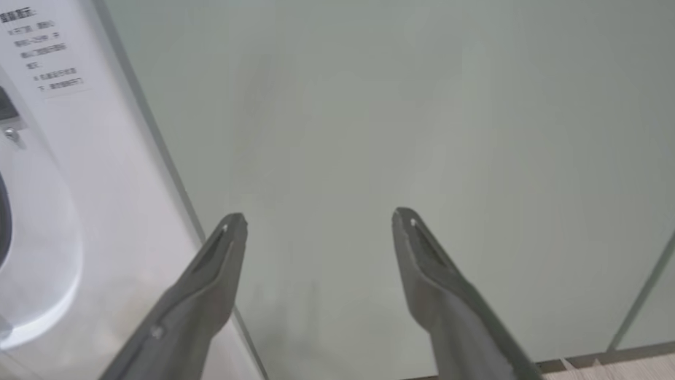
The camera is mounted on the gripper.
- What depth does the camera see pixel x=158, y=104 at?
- 8.7 inches
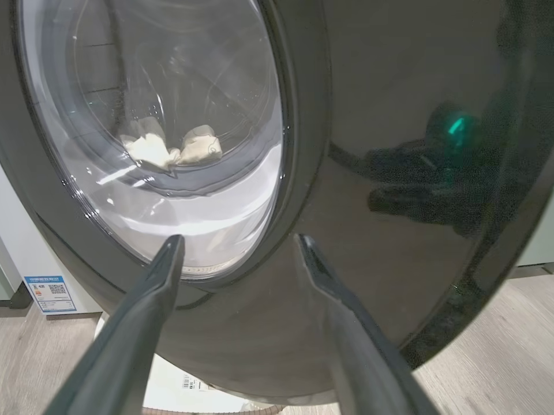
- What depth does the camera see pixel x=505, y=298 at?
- 34.0 inches
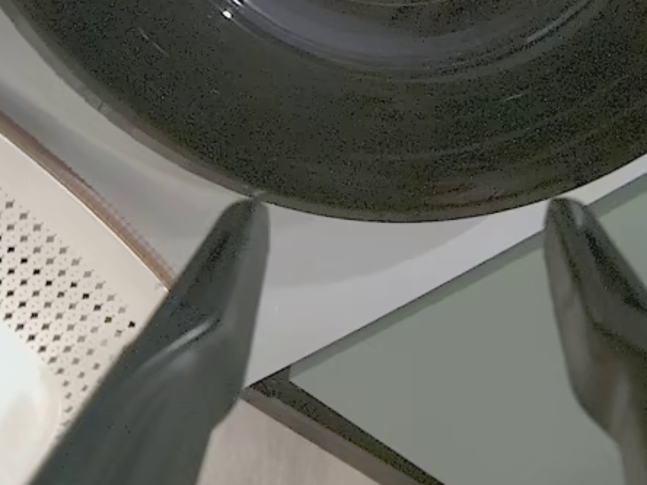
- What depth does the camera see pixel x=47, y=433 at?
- 23.4 inches
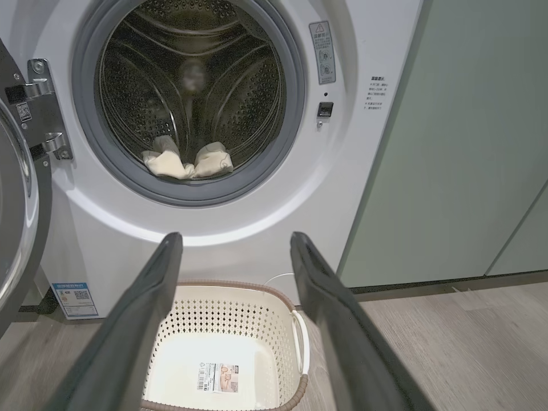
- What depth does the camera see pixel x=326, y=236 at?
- 22.6 inches
